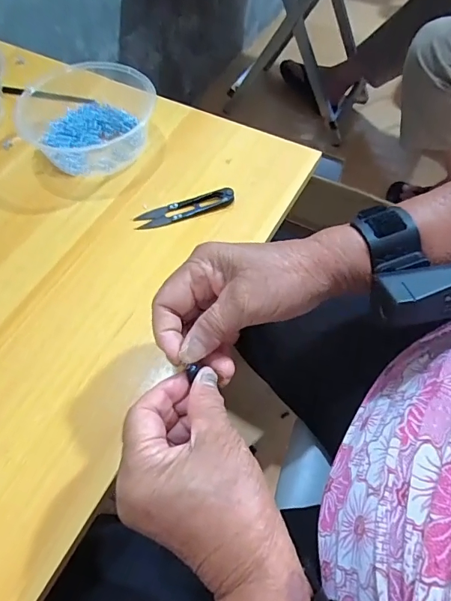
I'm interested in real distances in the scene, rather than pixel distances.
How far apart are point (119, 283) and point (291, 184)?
8.64 inches

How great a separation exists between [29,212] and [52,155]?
7.3 centimetres

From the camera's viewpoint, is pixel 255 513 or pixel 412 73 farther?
pixel 412 73

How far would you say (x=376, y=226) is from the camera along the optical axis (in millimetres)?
286

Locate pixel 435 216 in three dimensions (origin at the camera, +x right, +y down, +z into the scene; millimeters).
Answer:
(140, -56, 283)

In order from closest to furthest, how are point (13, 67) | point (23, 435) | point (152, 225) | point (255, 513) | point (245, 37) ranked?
point (255, 513), point (23, 435), point (152, 225), point (13, 67), point (245, 37)

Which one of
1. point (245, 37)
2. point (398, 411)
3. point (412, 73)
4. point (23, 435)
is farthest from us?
point (245, 37)

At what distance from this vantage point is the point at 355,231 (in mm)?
286

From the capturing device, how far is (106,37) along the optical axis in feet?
2.864

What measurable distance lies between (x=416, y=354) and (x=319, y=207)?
590 millimetres

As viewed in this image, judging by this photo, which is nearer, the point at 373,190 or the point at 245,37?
the point at 373,190

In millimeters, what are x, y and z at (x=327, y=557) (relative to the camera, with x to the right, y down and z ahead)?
(65, 166, 274)

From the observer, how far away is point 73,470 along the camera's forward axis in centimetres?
31.4

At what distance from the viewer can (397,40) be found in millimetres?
1096

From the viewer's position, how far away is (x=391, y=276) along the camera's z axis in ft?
0.853

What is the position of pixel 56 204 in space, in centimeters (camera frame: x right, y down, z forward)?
(-17.5, -10.0, 44.1)

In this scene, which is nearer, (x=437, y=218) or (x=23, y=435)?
(x=437, y=218)

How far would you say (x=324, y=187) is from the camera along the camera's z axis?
817 millimetres

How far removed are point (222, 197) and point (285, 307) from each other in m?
0.199

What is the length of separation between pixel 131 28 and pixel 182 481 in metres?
1.025

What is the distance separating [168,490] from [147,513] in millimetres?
18

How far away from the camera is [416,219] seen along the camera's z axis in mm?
287

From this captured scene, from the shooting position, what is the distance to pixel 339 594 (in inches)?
10.10
